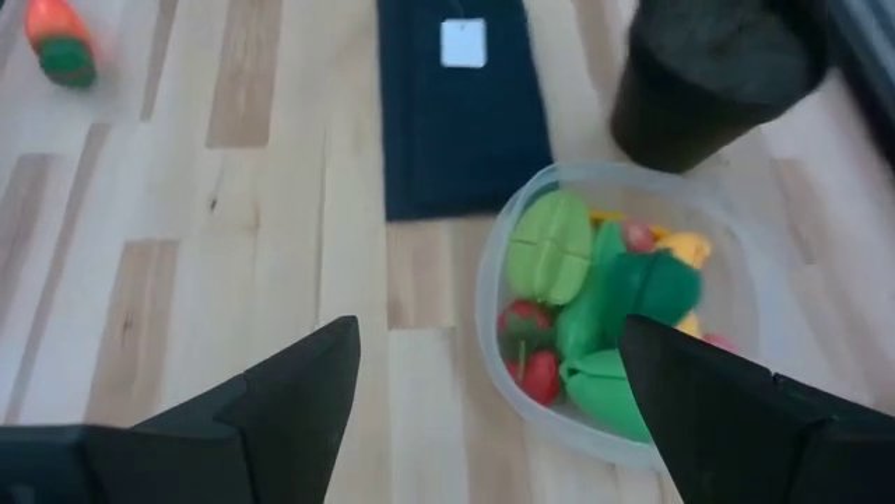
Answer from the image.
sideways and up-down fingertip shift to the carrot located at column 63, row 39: Left by 294 millimeters and up by 87 millimeters
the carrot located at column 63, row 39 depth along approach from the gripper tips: 267 millimeters
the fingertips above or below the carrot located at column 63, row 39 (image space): Below
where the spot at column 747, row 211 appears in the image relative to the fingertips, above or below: Above
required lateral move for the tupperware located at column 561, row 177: Right
